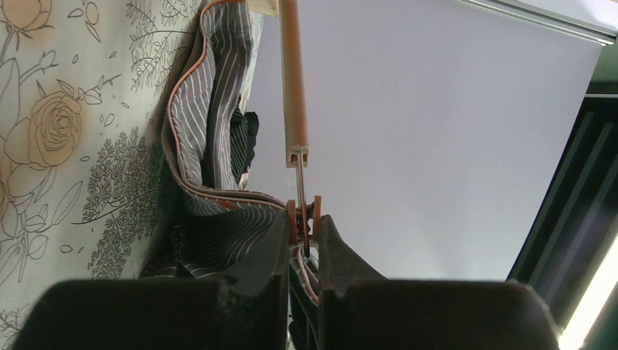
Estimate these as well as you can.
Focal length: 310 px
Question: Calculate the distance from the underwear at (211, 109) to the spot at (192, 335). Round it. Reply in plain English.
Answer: Going straight from the underwear at (211, 109) to the spot at (192, 335) covers 26 cm.

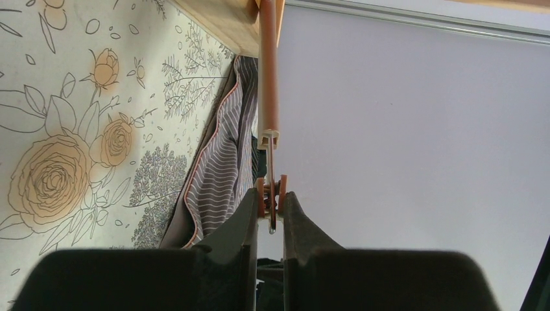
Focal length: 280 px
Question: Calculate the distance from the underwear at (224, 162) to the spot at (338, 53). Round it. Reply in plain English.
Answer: Going straight from the underwear at (224, 162) to the spot at (338, 53) covers 67 cm.

